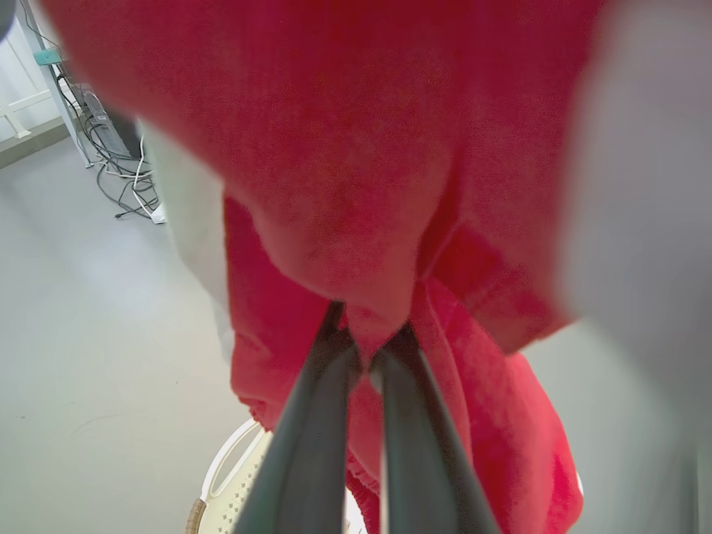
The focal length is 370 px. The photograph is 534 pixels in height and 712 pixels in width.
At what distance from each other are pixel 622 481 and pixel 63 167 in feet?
8.01

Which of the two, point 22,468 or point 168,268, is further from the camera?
point 168,268

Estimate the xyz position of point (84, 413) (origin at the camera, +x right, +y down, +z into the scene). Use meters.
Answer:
(-0.534, 0.288, 0.712)

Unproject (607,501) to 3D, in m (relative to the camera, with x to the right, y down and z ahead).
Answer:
(0.346, 0.324, 0.469)

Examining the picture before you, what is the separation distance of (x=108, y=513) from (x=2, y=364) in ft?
1.81

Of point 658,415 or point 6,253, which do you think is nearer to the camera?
point 658,415

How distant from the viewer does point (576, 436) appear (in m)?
0.54

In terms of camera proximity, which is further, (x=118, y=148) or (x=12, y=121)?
(x=12, y=121)

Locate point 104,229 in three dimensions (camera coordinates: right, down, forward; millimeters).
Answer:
(-877, -131, 1272)

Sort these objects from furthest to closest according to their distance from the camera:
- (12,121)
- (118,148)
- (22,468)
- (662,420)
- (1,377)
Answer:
1. (12,121)
2. (118,148)
3. (1,377)
4. (22,468)
5. (662,420)

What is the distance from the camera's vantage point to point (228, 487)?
45.2 cm

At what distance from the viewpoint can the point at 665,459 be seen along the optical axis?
0.49 meters

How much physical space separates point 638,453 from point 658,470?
3.1 cm

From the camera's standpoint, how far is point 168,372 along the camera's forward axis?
0.76 metres

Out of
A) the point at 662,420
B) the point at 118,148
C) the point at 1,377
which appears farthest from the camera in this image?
the point at 118,148

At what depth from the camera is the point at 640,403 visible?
0.56 metres

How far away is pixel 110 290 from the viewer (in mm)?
1005

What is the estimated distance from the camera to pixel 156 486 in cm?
58.7

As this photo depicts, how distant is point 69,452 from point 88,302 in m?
0.45

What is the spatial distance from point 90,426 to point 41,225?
3.565 feet

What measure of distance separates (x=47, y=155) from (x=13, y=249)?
3.651ft

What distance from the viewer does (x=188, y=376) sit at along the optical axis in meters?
0.75

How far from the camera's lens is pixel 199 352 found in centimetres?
78.8
